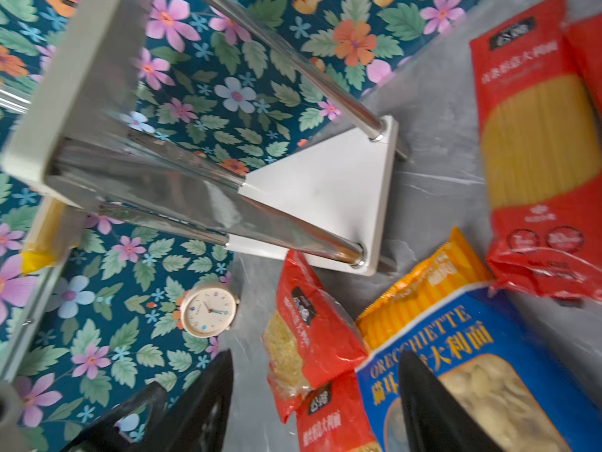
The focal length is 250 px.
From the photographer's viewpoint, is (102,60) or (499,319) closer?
(102,60)

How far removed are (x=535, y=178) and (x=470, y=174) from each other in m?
0.07

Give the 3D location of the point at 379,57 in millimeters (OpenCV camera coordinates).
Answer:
(144, -287, 444)

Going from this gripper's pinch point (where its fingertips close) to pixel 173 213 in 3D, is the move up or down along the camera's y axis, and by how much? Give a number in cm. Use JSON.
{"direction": "up", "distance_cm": 5.7}

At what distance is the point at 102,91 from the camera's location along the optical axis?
173 mm

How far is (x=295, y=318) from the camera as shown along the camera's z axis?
1.162ft

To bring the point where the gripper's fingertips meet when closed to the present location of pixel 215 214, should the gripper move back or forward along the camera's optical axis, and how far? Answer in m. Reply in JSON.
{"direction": "forward", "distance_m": 0.114}

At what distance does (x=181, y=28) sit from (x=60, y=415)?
76.2cm

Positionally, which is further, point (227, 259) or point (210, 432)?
point (227, 259)

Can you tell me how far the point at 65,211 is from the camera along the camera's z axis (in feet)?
1.04

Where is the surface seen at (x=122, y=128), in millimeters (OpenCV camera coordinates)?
(-153, -79, 223)

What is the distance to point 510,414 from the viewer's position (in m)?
0.18

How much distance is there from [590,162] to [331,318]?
0.28 meters

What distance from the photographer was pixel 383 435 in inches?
9.04

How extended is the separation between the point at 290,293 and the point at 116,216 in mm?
407

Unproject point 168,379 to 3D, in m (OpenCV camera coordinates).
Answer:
(-0.343, 0.375, 0.692)

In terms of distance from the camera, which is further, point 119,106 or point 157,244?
point 157,244

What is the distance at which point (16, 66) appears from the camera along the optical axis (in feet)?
1.79

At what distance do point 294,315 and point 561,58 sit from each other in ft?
1.27

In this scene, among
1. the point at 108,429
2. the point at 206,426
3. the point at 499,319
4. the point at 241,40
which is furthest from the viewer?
the point at 241,40

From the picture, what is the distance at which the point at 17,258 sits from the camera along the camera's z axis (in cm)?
57.8

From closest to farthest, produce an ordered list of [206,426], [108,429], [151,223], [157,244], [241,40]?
[206,426]
[108,429]
[241,40]
[151,223]
[157,244]

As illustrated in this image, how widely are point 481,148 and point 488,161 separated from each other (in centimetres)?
3.3

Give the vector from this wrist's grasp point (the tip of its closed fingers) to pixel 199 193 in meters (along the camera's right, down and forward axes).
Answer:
(-0.081, -0.072, 0.104)

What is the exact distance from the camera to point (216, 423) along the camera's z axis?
0.09 m

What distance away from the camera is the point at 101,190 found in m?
0.17

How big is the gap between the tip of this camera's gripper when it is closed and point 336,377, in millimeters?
262
